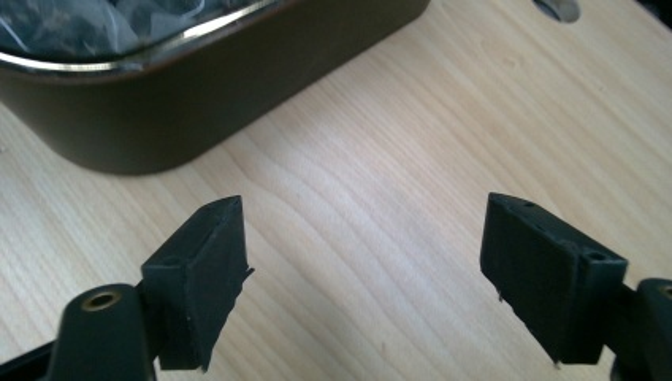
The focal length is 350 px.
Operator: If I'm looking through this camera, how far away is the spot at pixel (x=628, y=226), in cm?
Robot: 20.8 cm, roughly.
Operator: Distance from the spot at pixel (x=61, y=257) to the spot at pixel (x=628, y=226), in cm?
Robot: Just about 29.2 cm.
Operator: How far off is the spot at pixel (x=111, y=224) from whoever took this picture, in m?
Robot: Close to 0.138 m.
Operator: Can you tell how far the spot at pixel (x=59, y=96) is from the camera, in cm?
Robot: The camera is 9.6 cm from the spot at pixel (x=59, y=96).
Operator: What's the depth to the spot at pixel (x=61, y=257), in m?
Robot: Depth: 0.129 m.
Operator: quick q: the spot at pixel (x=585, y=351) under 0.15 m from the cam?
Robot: yes
